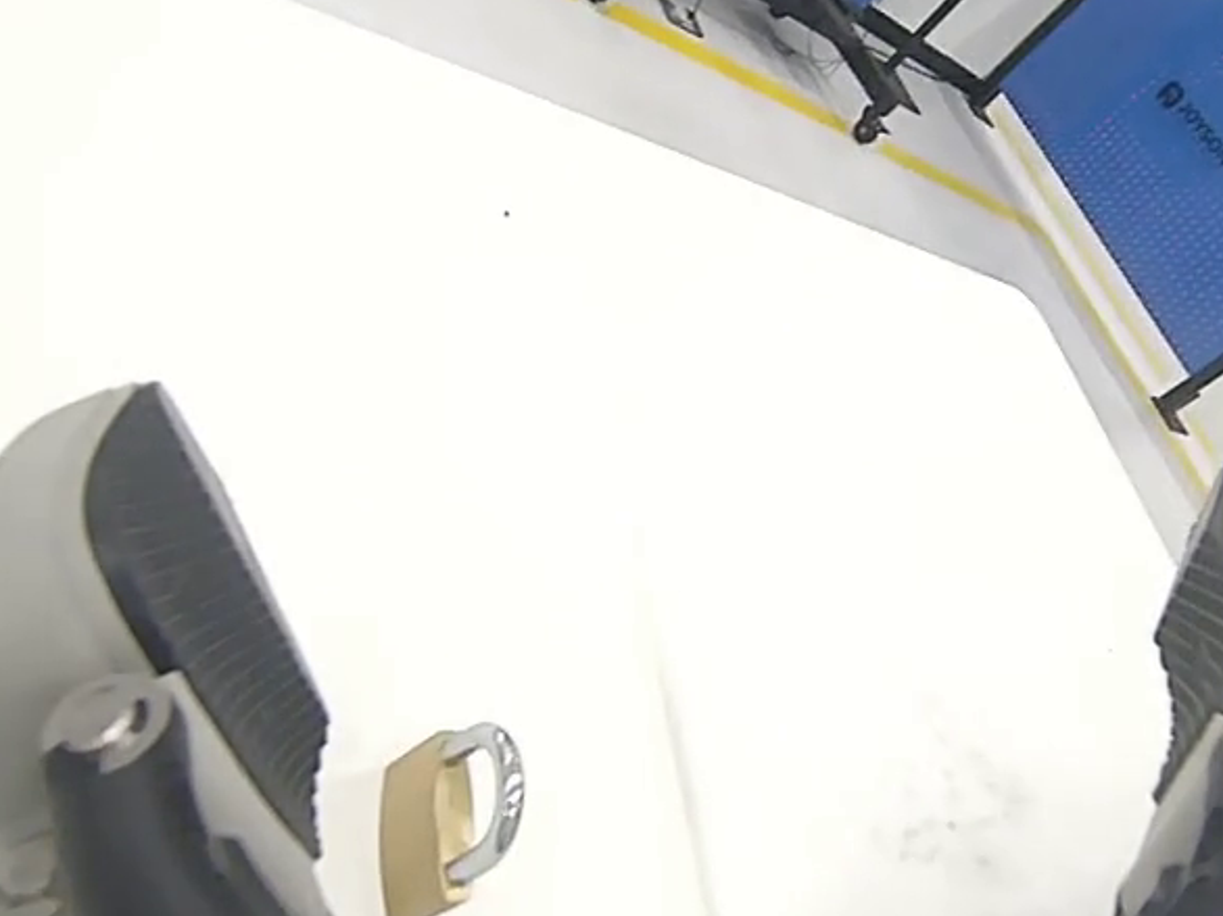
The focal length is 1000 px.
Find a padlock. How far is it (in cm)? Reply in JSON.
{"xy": [445, 825], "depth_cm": 25.9}
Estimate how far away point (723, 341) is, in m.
0.523
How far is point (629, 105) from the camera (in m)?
2.137
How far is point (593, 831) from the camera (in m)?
0.321
